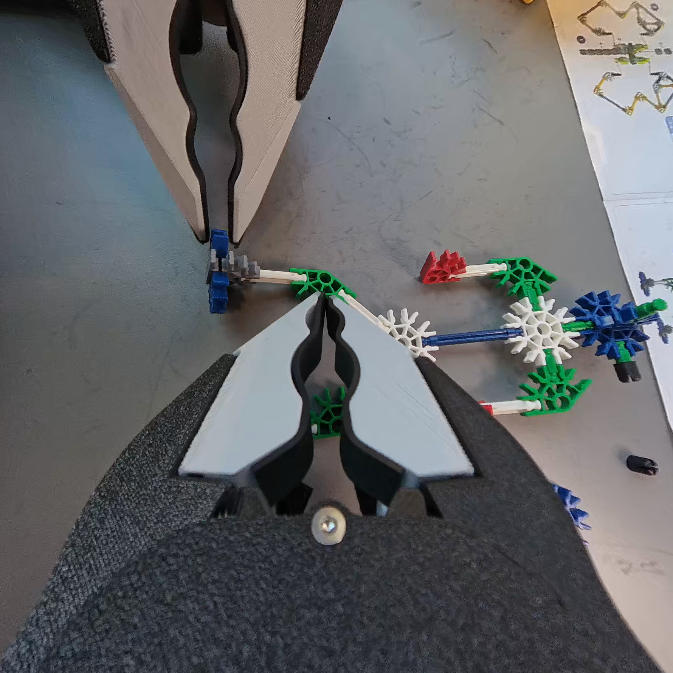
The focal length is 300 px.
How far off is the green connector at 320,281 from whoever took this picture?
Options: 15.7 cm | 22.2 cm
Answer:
15.7 cm
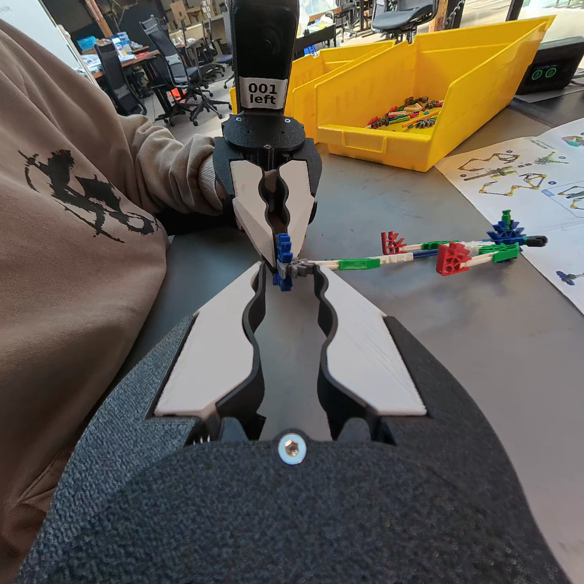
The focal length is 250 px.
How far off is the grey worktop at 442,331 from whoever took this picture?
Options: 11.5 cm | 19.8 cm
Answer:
19.8 cm
